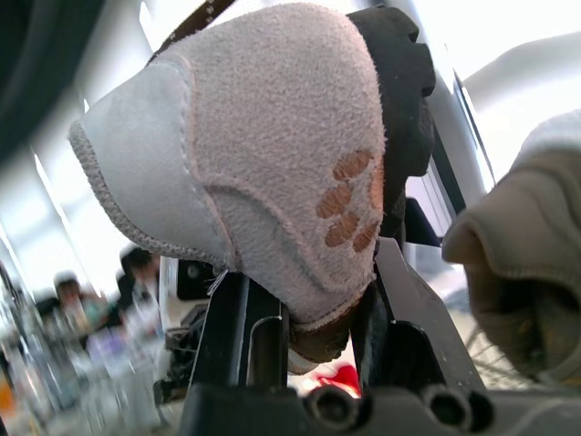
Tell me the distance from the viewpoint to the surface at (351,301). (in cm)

about 6.7 cm

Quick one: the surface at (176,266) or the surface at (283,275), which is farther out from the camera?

the surface at (176,266)

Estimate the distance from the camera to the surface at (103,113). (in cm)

about 6.9 cm

